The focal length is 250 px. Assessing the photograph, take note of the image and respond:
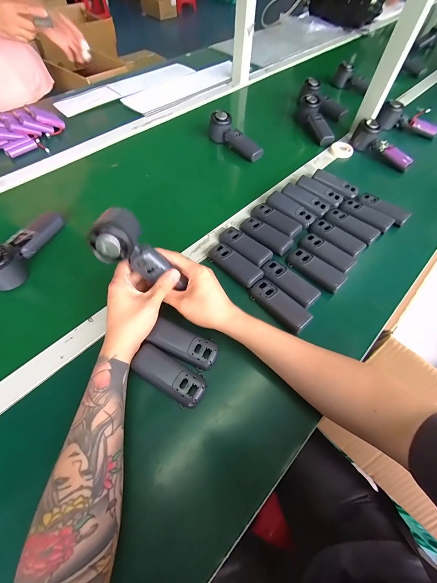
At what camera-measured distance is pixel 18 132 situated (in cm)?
61.3

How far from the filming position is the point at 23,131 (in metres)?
0.617

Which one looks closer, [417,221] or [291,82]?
[417,221]

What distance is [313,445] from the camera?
0.482 metres

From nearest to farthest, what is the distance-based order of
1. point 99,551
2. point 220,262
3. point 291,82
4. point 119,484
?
point 99,551, point 119,484, point 220,262, point 291,82

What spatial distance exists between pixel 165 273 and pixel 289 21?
1443 millimetres

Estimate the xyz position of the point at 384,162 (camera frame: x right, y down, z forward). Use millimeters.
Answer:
(415, -321, 629)

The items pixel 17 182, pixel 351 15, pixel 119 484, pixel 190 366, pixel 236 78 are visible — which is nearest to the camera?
pixel 119 484

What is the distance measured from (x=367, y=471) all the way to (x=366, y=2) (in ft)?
5.494

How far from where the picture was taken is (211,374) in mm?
680

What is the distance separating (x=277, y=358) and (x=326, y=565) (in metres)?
0.307

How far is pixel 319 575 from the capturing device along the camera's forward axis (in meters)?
0.353

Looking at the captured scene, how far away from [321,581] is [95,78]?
1.368 metres

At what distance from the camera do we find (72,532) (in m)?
0.220

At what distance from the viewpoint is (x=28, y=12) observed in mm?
579

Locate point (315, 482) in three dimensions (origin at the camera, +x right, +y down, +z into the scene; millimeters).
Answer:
(172, 337, 445)

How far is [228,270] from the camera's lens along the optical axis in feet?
1.447

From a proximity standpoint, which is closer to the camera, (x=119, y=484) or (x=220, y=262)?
(x=119, y=484)

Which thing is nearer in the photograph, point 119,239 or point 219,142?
point 119,239

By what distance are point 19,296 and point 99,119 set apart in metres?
0.545

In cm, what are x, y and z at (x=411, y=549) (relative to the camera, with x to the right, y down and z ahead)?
(27.2, 36.2, 35.6)

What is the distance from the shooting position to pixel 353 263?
1.463ft

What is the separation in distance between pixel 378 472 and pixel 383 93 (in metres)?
0.799
